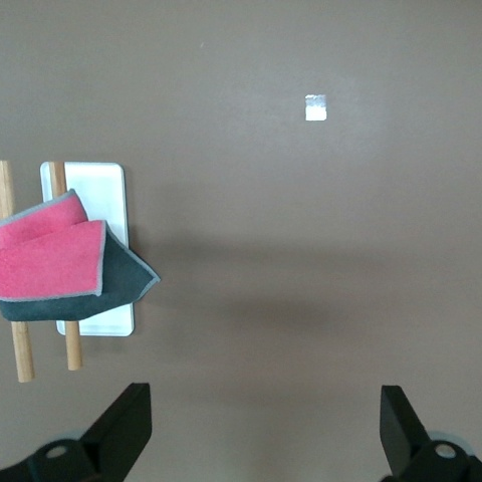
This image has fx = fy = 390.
the cloth near 53,266 fingertip range - 35.2 cm.
